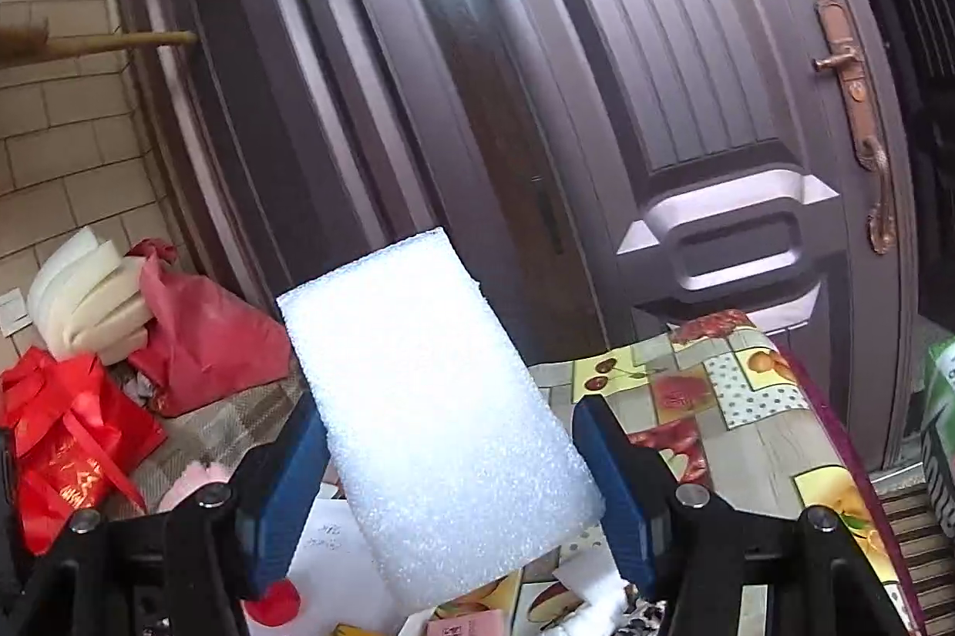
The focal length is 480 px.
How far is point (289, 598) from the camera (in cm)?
41.5
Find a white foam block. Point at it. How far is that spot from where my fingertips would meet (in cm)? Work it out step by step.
Where the fingertips would meet: at (457, 408), depth ≈ 12.9 cm
White foam block: at (459, 470), depth ≈ 9.3 cm
Forward = object depth - fingertip depth = 9.3 - 12.9 = -3.6 cm
Right of the fingertips ≈ 0.0 cm
Down from the fingertips ≈ 0.4 cm
Total distance = √(forward² + right² + down²) = √((-3.6)² + 0.0² + 0.4²) = 3.6 cm
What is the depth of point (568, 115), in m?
0.890
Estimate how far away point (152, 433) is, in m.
0.694
